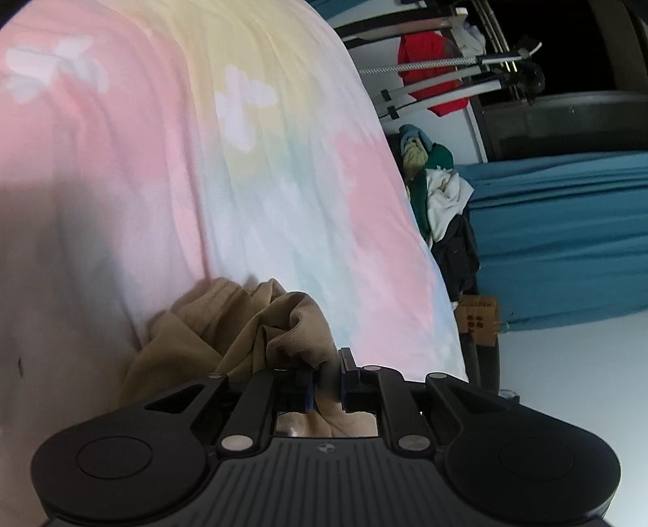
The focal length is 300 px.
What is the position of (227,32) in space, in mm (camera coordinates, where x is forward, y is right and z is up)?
(184, -85, 213)

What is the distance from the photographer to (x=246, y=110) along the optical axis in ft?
0.670

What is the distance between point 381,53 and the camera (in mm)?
1143

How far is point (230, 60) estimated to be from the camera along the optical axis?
189 mm

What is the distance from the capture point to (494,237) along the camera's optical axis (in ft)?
5.500

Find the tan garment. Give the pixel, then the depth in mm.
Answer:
(226,324), 153 mm

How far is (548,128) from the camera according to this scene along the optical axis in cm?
123.9

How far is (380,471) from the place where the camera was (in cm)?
5.2

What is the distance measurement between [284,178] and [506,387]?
2.133 metres

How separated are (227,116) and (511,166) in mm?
1644

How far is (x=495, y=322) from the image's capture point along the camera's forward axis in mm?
1764

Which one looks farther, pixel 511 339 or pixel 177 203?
pixel 511 339

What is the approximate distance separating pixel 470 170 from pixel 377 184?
1364 mm

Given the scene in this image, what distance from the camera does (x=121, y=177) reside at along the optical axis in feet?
0.396

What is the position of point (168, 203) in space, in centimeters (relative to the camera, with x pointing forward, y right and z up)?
(14.6, -8.6, 4.2)

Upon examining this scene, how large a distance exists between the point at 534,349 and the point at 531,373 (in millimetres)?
215

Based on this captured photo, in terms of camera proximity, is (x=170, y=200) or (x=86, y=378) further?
(x=170, y=200)

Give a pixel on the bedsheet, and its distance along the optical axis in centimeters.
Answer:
[202,162], 16.8 centimeters

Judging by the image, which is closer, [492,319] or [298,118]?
[298,118]
